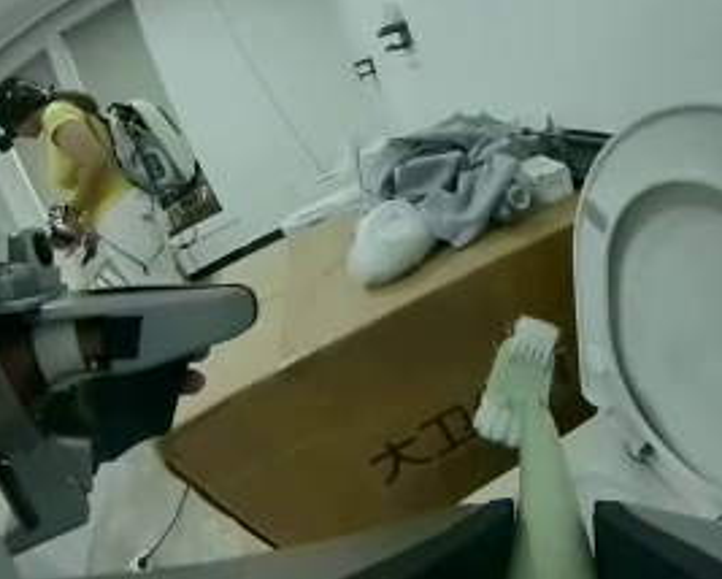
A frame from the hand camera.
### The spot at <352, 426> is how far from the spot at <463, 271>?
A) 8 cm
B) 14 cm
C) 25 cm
C

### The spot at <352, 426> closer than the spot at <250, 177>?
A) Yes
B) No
A

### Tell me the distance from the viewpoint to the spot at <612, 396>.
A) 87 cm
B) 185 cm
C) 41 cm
C

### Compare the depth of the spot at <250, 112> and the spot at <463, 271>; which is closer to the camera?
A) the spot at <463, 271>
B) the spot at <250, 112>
A

